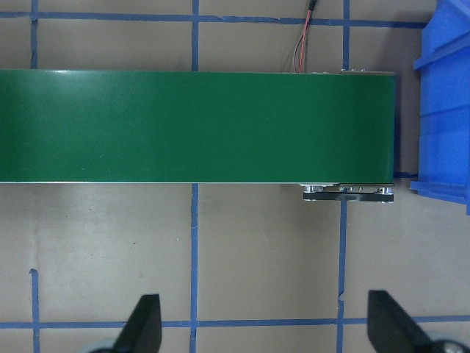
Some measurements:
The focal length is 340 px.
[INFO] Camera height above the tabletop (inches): 21.1
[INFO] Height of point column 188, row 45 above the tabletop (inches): 0.0
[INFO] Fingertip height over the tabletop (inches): 15.0
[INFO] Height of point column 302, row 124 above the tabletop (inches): 2.8
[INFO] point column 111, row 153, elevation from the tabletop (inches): 2.8
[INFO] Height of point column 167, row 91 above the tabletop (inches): 2.7
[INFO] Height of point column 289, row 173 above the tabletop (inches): 2.9
